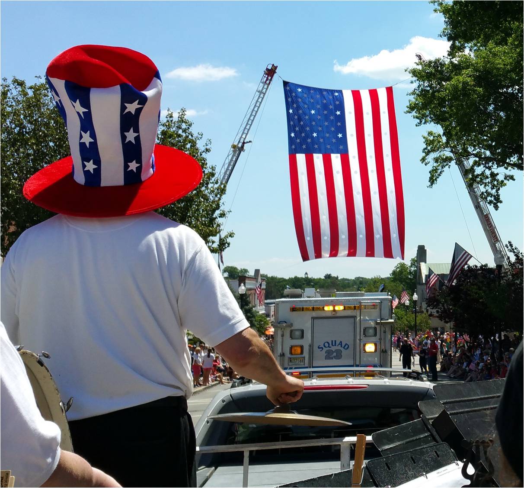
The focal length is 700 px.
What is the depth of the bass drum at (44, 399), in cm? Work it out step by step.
Edge pixels: (22, 346), (70, 451)
Real size: about 34.9 cm
Size in pixels = sqrt((70 - 22)^2 + (451 - 346)^2) = 115 px
Depth = focal length * real size / size in pixels = 700 * 34.9 / 115 = 212.4 cm
